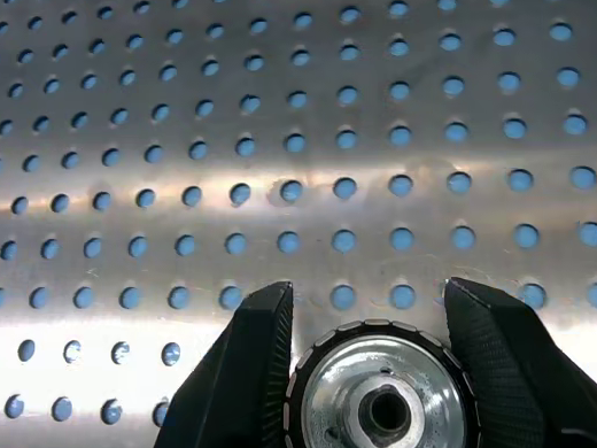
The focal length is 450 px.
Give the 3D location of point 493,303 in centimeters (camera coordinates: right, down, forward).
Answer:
(3.7, 1.5, 8.4)

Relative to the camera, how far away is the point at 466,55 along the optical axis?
14.7 cm

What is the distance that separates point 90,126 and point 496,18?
0.486 ft

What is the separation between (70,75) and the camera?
18.6 cm

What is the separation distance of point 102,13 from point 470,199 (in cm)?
16.9

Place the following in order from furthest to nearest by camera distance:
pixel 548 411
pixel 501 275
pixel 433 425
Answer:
pixel 501 275
pixel 433 425
pixel 548 411

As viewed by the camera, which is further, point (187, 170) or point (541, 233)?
point (187, 170)

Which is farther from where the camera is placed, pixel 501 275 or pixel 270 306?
pixel 501 275

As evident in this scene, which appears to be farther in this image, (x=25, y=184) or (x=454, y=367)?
(x=25, y=184)

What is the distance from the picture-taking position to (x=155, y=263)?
0.477 feet

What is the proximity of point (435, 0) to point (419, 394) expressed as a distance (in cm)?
13.3

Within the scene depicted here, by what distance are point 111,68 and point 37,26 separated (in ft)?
0.18

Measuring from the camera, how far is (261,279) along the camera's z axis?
0.14 metres

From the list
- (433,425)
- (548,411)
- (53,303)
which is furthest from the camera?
(53,303)

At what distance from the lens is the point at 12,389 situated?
14.2 centimetres

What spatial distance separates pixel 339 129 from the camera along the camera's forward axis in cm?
14.8

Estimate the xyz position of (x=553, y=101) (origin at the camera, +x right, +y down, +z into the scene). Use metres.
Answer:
(0.077, -0.037, 0.135)

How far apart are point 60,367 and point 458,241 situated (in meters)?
0.13

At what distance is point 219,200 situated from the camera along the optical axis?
14.9cm

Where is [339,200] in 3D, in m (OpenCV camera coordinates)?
(0.012, -0.007, 0.139)

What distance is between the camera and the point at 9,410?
0.14 metres

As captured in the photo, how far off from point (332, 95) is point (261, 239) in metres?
0.05

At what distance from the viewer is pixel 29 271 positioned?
156 mm
